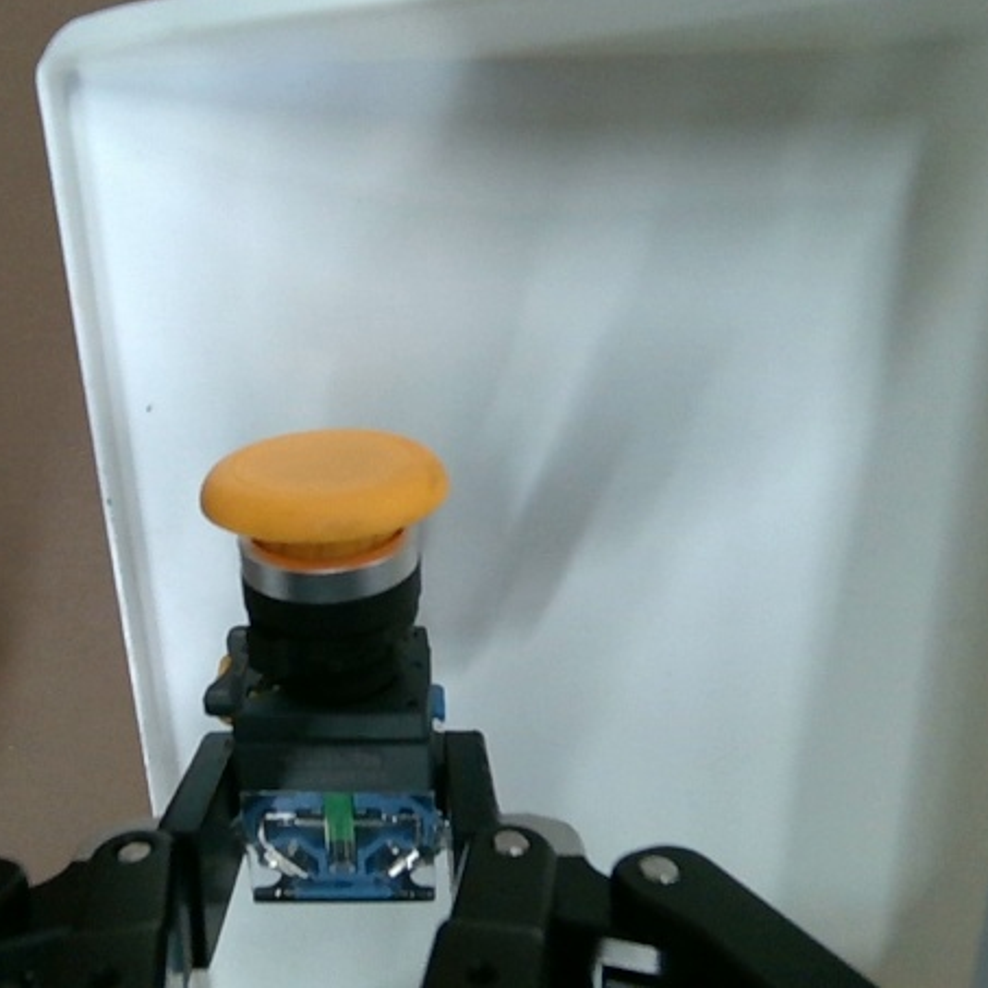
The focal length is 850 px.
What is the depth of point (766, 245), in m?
0.190
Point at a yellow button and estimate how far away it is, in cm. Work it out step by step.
Pixel: (321, 496)
Edges: (201, 495), (443, 495)
Apparent span = 443 - 201 = 242 px
Real span ~ 3.8 cm
Distance from the camera = focal length * real span / apparent span = 850 * 3.8 / 242 = 13.3 cm
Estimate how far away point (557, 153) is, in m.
0.185
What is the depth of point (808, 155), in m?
0.184
